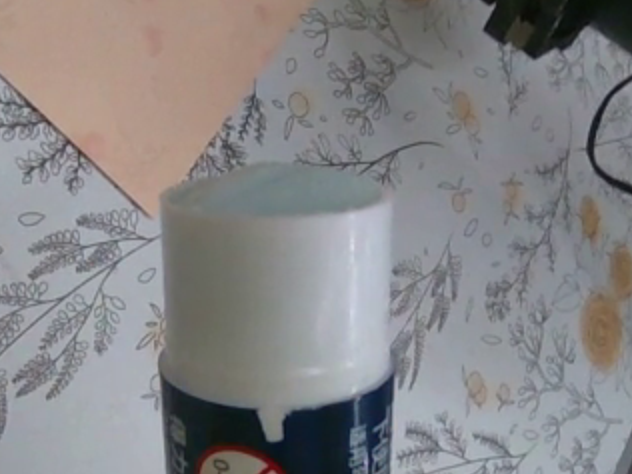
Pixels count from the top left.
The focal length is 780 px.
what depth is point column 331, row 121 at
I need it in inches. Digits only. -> 11.0
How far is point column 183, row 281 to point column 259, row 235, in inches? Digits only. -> 0.4
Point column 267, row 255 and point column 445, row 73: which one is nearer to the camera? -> point column 267, row 255
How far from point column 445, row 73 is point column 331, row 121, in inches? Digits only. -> 3.0
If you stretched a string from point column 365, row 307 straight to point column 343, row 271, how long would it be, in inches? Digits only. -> 0.2
